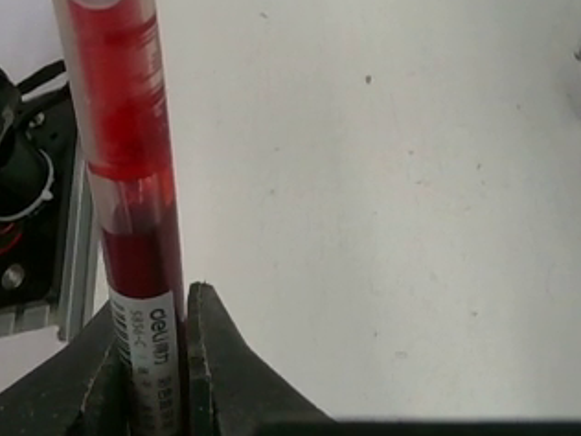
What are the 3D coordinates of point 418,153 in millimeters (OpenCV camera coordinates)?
(79, -41, 470)

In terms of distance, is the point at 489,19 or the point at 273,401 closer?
the point at 273,401

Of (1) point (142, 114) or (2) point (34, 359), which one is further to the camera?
(2) point (34, 359)

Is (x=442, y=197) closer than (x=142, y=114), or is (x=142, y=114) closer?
(x=142, y=114)

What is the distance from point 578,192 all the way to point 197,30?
326 millimetres

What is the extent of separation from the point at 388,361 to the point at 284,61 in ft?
0.82

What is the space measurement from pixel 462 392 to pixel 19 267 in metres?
0.32

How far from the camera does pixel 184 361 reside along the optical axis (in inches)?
3.98

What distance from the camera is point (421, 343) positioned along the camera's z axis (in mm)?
409

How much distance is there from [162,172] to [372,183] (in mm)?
397

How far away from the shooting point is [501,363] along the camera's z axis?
39.1 cm

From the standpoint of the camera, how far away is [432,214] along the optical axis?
17.55 inches

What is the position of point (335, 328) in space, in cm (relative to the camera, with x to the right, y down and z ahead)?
(2.5, 6.4, 42.8)

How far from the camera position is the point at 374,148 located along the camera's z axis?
0.48 meters

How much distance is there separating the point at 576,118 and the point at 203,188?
0.24 m

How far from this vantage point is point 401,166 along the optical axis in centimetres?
46.9

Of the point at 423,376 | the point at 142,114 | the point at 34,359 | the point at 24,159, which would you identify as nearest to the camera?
the point at 142,114

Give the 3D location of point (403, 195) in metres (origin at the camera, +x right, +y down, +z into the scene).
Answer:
(0.069, -0.014, 0.458)

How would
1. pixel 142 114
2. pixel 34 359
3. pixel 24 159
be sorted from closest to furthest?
pixel 142 114, pixel 34 359, pixel 24 159

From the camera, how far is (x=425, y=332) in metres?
0.41

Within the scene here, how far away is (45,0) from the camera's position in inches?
27.06

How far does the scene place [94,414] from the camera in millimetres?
79

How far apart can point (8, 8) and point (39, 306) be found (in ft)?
1.19
